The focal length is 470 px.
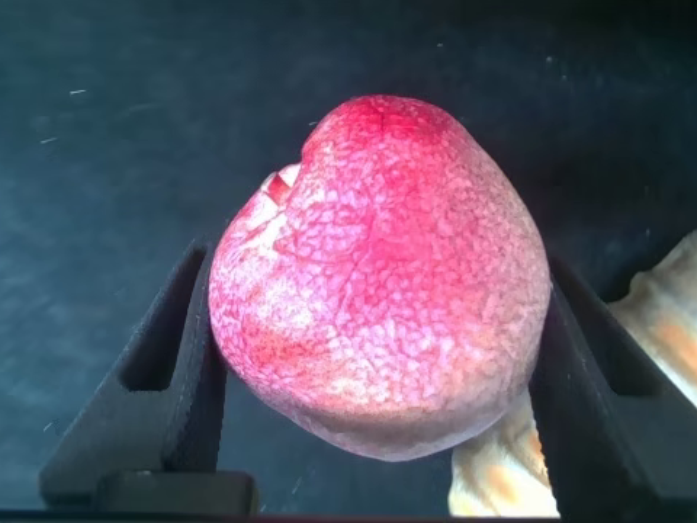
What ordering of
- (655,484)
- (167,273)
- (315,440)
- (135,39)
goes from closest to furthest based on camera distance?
1. (655,484)
2. (135,39)
3. (167,273)
4. (315,440)

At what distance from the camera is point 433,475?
176 millimetres

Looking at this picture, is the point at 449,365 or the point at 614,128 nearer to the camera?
the point at 449,365

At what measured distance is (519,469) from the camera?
14.1cm

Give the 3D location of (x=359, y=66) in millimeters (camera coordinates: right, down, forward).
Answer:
(3, -47, 113)

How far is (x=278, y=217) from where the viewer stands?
0.086 metres

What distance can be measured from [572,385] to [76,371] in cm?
15.6

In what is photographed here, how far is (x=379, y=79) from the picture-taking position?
114 mm

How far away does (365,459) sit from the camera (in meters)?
0.174

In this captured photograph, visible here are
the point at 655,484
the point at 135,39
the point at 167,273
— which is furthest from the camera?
the point at 167,273

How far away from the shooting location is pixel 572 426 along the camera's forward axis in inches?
3.41

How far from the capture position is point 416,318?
0.254 feet

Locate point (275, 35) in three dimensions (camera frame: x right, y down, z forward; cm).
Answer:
(-1.7, -5.3, 11.1)

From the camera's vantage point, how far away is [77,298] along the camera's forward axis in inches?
5.77

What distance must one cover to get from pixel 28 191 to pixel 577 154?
0.490 feet

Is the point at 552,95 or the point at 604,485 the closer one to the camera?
the point at 604,485

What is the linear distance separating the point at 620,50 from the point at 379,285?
8.4cm

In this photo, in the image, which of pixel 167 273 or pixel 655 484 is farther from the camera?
pixel 167 273

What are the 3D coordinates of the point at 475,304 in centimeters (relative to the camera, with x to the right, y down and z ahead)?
(2.1, 0.7, 8.0)

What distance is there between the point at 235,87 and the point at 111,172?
0.141 feet

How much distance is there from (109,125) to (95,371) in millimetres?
87

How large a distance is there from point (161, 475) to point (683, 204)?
0.137 meters

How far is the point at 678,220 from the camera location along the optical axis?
128 millimetres
